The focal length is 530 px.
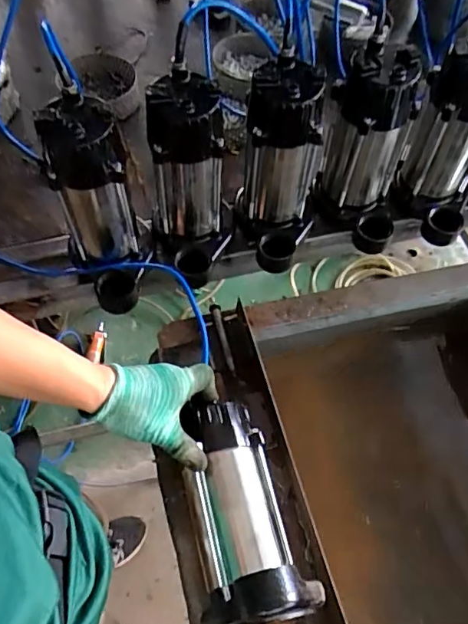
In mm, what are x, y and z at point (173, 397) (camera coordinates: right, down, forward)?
(-61, 91, 533)

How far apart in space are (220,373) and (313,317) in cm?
16.3

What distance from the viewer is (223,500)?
20.91 inches

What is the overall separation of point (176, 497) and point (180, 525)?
34 millimetres

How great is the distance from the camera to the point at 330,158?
2.644 ft

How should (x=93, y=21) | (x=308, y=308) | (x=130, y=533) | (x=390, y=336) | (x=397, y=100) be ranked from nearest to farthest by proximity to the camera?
(x=397, y=100) → (x=308, y=308) → (x=390, y=336) → (x=93, y=21) → (x=130, y=533)

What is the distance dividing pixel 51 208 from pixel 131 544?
832mm

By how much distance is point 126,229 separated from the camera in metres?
0.750

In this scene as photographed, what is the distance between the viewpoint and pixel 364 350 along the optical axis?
873mm

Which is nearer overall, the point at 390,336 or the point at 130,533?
the point at 390,336

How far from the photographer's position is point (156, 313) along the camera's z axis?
1.635 meters

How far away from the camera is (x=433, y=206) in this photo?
33.15 inches

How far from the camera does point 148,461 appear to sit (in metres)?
1.404

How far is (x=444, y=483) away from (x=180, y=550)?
42.7cm

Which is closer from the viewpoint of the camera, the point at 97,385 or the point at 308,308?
the point at 97,385

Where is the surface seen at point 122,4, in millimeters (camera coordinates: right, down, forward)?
(-224, -602, 1159)

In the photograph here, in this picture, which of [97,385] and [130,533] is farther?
[130,533]

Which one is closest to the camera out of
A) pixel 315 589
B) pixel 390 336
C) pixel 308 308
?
pixel 315 589

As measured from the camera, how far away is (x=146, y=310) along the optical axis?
1.635 meters

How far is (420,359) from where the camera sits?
85.7 centimetres

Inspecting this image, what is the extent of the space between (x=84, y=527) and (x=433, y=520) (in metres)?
0.541

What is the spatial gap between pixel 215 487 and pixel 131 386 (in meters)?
0.139

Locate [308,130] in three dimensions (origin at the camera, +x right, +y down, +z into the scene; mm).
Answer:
(89, -212, 679)
